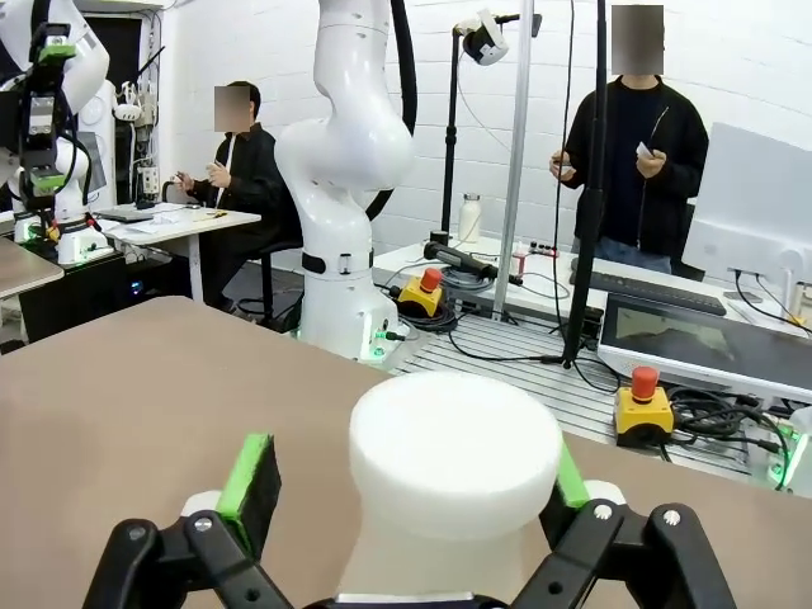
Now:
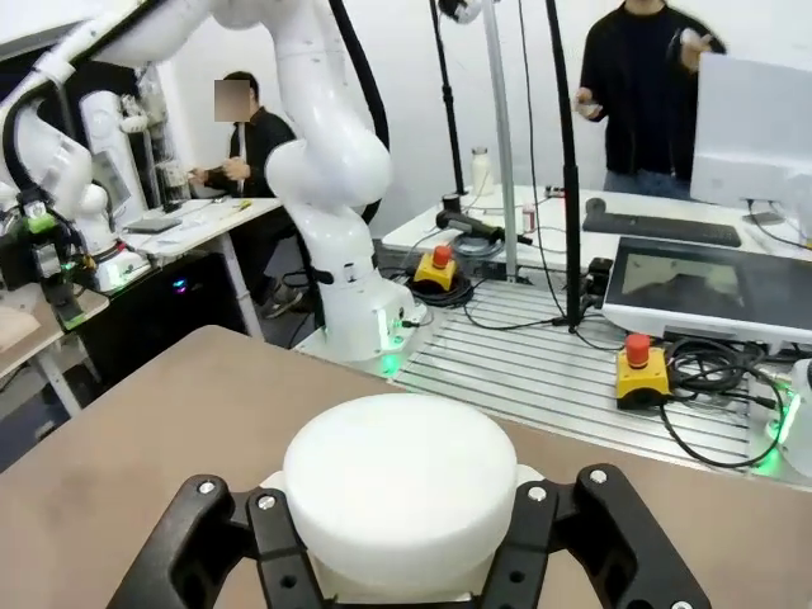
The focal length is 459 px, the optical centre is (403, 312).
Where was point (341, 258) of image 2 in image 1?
[338, 246]
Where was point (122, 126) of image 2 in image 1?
[115, 111]
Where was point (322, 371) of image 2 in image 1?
[307, 350]
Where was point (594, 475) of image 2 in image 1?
on the gripper
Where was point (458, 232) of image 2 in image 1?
[445, 265]
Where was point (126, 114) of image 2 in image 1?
[121, 100]
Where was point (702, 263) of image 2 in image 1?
[691, 322]
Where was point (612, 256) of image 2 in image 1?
[602, 307]
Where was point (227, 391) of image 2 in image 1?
[191, 355]
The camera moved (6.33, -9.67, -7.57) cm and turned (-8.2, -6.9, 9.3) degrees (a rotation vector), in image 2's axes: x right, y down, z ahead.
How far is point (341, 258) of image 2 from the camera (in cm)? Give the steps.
In image 1: (338, 246)
Lens distortion: small
Corrected for the turn = (338, 246) rotated by (8.2, 6.9, -9.3) degrees = (377, 186)
Shift in y = 186 - 258 = -72 px
Pixels from centre = 186 - 312 = -126 px
Depth = (focal length * move down - pixels from centre * move ahead) / shift = (459 * (-9.67) - (-126) * (-7.57)) / (-72) = (-4438.53 - 953.82) / (-72) = -5392.35 / (-72) = 74.9 cm
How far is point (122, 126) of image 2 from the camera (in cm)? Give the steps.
In image 1: (115, 111)
Lens distortion: too large to triangulate
Depth ~ 219.6 cm
